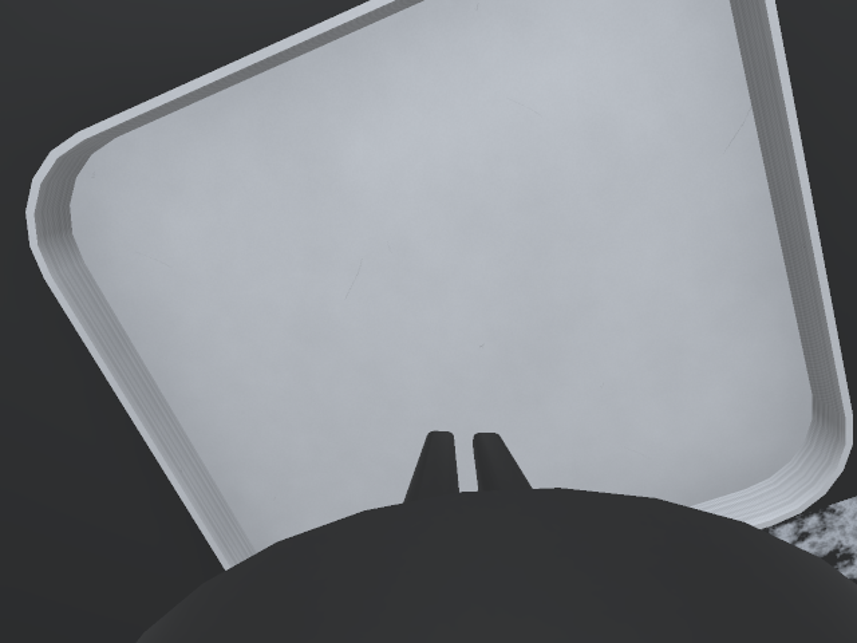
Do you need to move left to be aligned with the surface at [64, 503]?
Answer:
Yep.
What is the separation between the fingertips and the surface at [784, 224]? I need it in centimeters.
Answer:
About 17.9 centimeters.
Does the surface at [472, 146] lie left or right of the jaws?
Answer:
Right.
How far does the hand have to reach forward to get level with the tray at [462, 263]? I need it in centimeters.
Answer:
About 12.9 centimeters.
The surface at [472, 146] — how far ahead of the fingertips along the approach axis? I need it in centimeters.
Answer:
About 12.9 centimeters.
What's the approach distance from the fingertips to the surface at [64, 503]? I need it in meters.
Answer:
About 0.133 meters.
